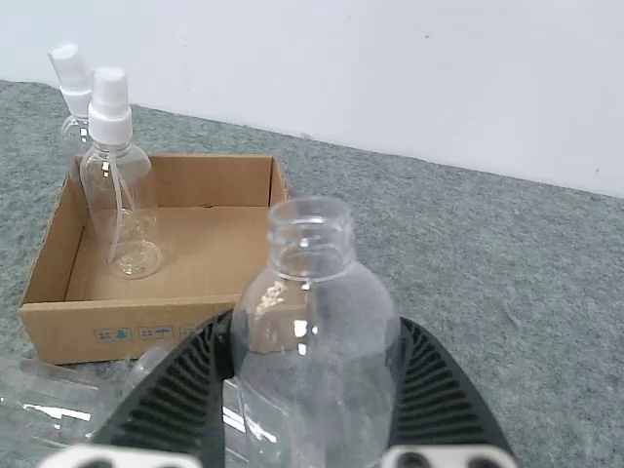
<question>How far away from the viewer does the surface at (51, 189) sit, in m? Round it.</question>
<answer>Roughly 0.49 m</answer>
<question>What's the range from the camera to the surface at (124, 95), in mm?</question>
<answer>Roughly 316 mm</answer>
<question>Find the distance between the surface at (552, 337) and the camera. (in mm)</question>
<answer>Roughly 429 mm</answer>
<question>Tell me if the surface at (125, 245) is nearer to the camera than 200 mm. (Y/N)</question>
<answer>N</answer>
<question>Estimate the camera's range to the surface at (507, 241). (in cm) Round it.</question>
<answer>Roughly 52 cm</answer>
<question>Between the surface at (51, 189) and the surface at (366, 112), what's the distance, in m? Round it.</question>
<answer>Roughly 0.40 m</answer>
